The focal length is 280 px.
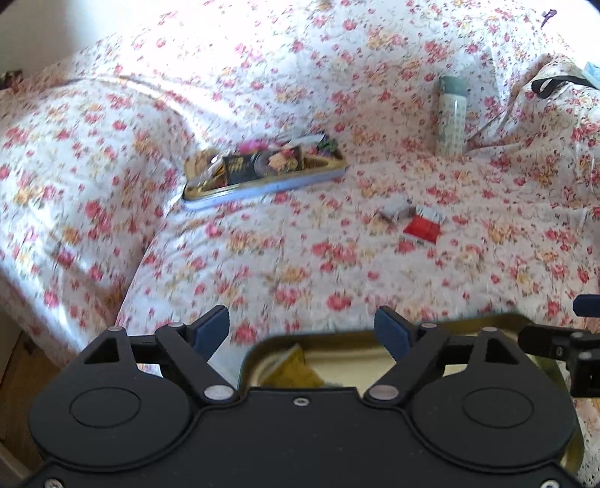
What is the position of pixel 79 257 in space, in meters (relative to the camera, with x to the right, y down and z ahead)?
(-0.302, 0.018, 0.289)

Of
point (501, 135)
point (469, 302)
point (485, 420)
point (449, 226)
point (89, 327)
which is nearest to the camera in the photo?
point (485, 420)

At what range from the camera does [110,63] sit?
1.296 feet

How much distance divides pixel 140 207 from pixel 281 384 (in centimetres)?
40.5

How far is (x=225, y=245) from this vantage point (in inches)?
15.04

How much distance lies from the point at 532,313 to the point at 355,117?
525mm

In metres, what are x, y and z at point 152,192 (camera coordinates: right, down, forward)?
(-0.291, -0.101, 0.480)

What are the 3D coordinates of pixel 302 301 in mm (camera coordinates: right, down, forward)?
(0, 62, 297)

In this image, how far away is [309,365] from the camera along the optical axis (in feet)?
0.808

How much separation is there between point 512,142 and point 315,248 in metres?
0.514

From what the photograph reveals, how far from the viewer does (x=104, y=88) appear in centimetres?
39.0

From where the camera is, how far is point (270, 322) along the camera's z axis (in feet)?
0.919

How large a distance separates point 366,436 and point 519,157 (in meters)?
0.588

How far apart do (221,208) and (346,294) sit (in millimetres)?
274

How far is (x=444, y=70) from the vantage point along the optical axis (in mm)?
466

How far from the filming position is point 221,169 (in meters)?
0.476

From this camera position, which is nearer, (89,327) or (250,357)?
(250,357)

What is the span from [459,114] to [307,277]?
489 mm

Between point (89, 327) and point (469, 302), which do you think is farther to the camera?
point (89, 327)

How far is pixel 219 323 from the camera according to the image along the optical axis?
0.125 meters

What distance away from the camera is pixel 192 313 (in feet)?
0.975

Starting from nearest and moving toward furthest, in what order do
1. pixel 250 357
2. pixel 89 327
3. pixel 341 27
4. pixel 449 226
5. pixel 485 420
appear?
pixel 485 420 < pixel 250 357 < pixel 89 327 < pixel 449 226 < pixel 341 27

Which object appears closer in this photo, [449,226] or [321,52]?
[449,226]
